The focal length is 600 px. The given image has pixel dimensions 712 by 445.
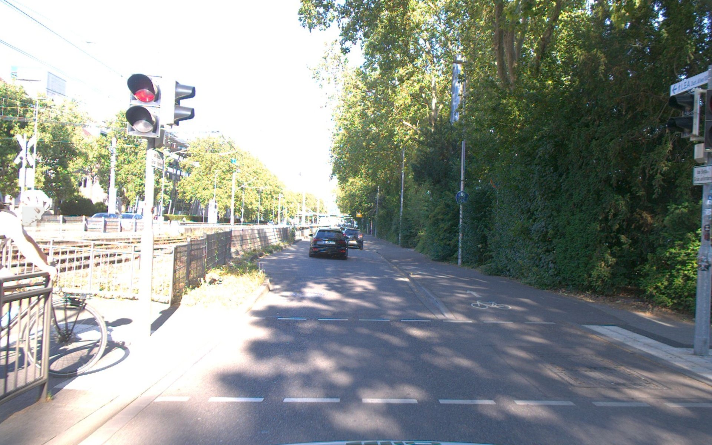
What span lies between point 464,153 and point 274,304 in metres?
16.7

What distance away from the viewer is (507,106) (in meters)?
17.8

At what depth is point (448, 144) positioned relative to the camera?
3064cm

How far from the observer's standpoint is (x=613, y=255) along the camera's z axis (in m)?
12.9

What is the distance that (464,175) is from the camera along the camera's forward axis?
87.3ft

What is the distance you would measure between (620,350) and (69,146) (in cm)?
7274

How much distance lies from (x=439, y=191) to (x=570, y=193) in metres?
16.2

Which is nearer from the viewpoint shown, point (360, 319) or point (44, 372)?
point (44, 372)

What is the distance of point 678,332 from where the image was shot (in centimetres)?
940

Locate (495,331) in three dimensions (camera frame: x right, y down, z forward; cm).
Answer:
(202, 163, 907)

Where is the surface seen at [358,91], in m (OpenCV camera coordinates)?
(-0.23, -8.19, 40.36)

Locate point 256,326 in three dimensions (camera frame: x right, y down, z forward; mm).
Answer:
(-1607, 1568, 9125)

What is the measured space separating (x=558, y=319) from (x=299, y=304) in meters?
4.91

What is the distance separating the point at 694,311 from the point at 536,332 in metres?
4.14

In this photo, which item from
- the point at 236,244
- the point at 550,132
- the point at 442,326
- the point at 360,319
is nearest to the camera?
the point at 442,326

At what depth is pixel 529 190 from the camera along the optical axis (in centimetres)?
1644

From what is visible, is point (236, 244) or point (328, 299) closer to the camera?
point (328, 299)

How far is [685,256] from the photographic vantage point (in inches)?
435

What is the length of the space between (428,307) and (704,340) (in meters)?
4.74

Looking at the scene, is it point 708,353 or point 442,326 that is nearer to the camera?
point 708,353

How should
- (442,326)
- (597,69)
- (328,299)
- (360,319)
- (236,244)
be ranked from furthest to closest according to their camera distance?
1. (236,244)
2. (328,299)
3. (597,69)
4. (360,319)
5. (442,326)

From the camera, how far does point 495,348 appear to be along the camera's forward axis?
7.79m

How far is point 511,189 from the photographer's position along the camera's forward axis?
1772cm
